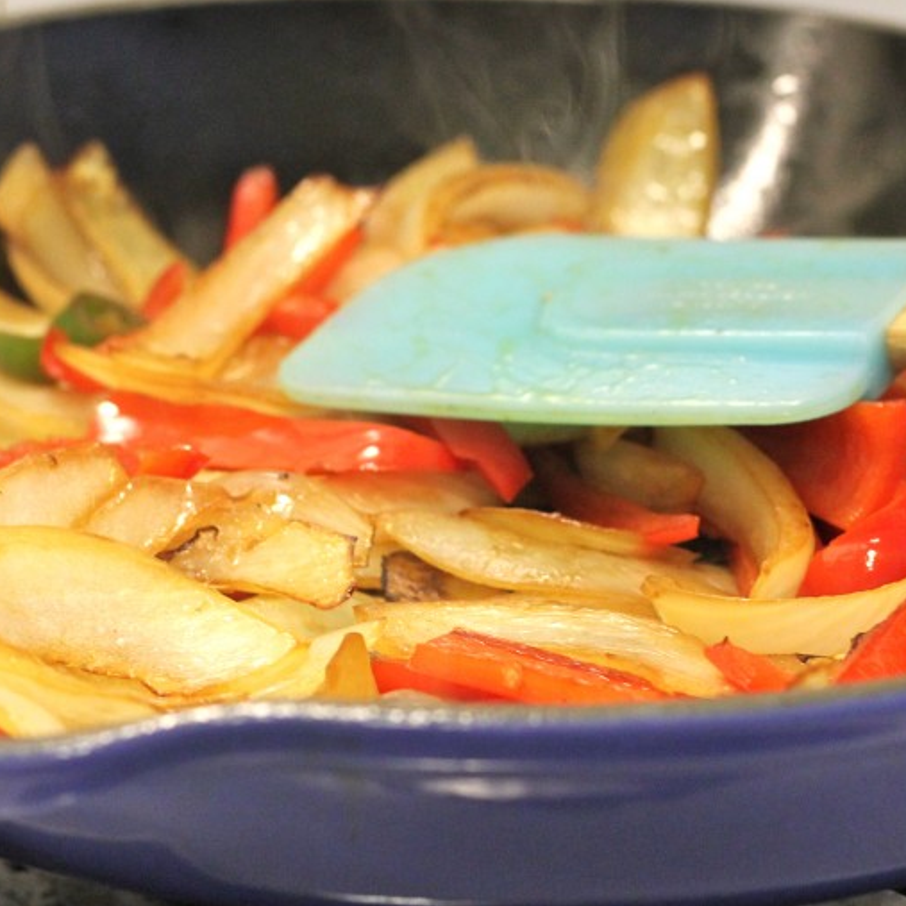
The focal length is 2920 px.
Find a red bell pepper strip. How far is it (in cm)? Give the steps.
Pixel: (268, 436)
Endpoints: (100, 419), (460, 461)
Apparent span = √((460 − 100)² + (461 − 419)²) = 362 px
Real span ≈ 6.0 cm
Depth = focal length × real span ÷ apparent span = 2920 × 6.0 ÷ 362 = 48.4 cm
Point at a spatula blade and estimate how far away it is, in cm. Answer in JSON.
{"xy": [620, 333], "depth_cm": 48.5}
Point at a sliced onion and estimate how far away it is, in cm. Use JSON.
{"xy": [90, 606], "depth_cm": 41.9}
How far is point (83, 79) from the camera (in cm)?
59.9
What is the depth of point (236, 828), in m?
0.369
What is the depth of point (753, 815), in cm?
36.7
